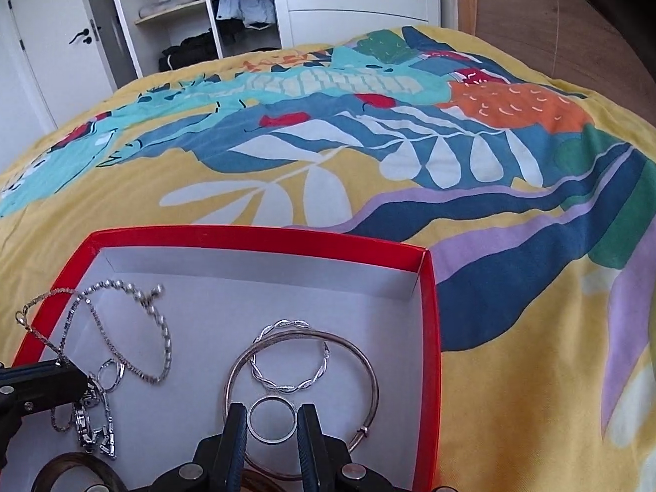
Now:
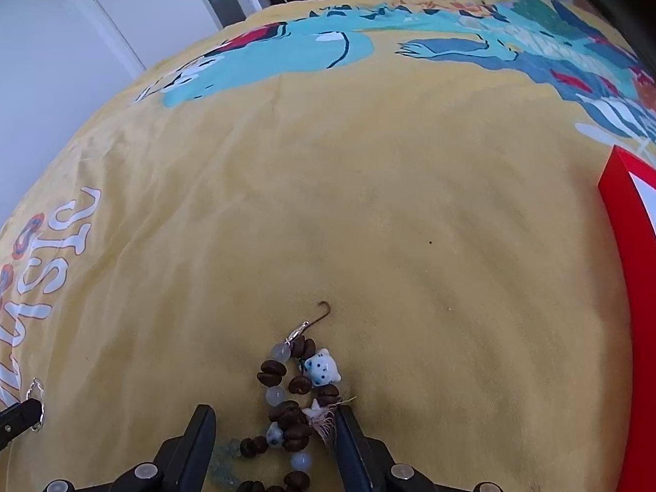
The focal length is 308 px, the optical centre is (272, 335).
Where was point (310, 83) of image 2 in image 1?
[32, 216]
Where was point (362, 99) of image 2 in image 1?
[35, 234]
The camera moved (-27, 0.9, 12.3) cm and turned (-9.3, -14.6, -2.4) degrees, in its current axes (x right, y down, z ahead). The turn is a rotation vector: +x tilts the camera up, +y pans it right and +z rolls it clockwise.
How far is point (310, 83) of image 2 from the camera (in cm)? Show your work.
In image 1: (32, 216)
Lens distortion: too large to triangulate
Estimated depth: about 21.4 cm
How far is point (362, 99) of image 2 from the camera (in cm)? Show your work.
In image 1: (35, 234)
Lens distortion: too large to triangulate
Estimated depth: about 18.2 cm
